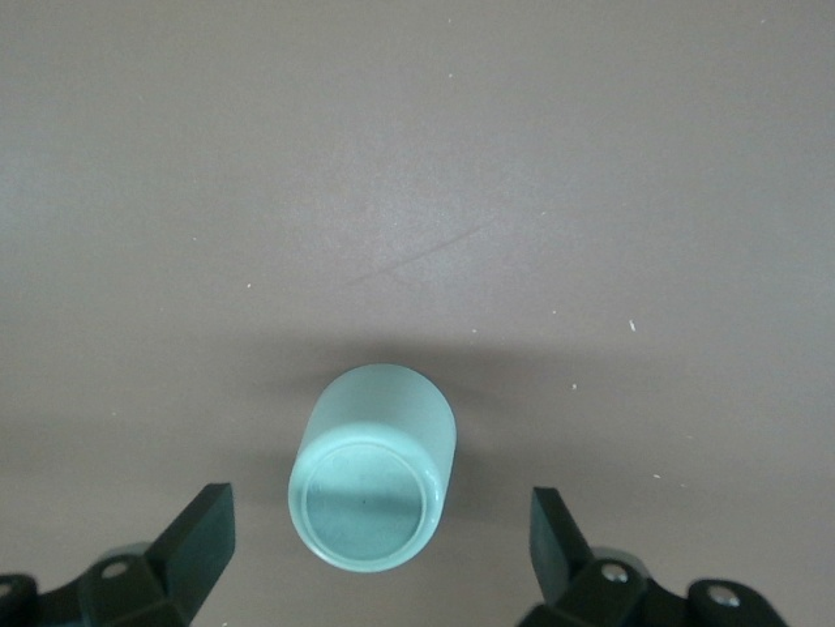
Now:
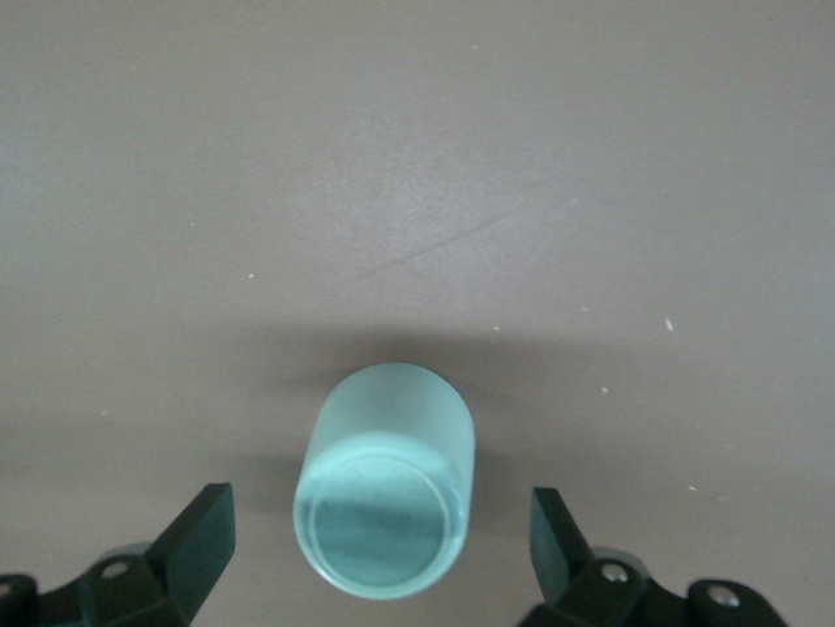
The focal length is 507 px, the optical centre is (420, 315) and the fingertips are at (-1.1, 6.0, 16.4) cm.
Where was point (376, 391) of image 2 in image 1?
[362, 387]
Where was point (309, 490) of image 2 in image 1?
[301, 476]
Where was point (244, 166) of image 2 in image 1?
[242, 185]
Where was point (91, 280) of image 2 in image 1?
[102, 290]
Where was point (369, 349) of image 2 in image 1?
[358, 352]
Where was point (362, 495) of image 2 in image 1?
[348, 478]
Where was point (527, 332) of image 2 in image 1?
[503, 334]
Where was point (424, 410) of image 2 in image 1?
[406, 404]
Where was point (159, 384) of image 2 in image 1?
[165, 387]
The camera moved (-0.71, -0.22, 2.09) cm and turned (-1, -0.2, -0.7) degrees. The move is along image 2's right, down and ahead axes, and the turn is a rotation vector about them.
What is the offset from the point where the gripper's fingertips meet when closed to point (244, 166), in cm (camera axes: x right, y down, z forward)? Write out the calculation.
In image 1: (242, 185)
Lens distortion: small
Without the rotation = (242, 185) rotated by (1, 0.2, 0.7) degrees = (245, 174)
Parallax in y = 174 - 166 = 8 px, too small to triangulate
Estimated depth: about 23.4 cm
Right of the camera = (x - centre x) * depth / focal length = (244 - 420) * 23.4 / 507 = -8.1 cm
Down from the camera = (y - centre y) * depth / focal length = (166 - 315) * 23.4 / 507 = -6.9 cm
Offset = (right, down, depth) - fingertips = (-8.1, -6.9, 23.4) - (-1.1, 6.0, 16.4) = (-7.0, -12.9, 7.0) cm
Would the fingertips close on that exact spot? no
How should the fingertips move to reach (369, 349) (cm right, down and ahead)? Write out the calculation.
In image 1: (358, 352)
Lens distortion: small
Without the rotation = (358, 352) rotated by (1, 0.2, 0.7) degrees = (359, 342)
Parallax in x = 359 - 369 = -10 px
Pixels from centre = 359 - 420 = -61 px
Depth = (focal length * move right - pixels from centre * move ahead) / parallax = (507 * (-0.71) - (-61) * 2.09) / (-10) = (-359.97 - (-127.49)) / (-10) = -232.48 / (-10) = 23.2 cm
Right of the camera = (x - centre x) * depth / focal length = (369 - 420) * 23.2 / 507 = -2.3 cm
Down from the camera = (y - centre y) * depth / focal length = (349 - 315) * 23.2 / 507 = 1.6 cm
Offset = (right, down, depth) - fingertips = (-2.3, 1.6, 23.2) - (-1.1, 6.0, 16.4) = (-1.2, -4.4, 6.8) cm
Would the fingertips close on that exact spot? no
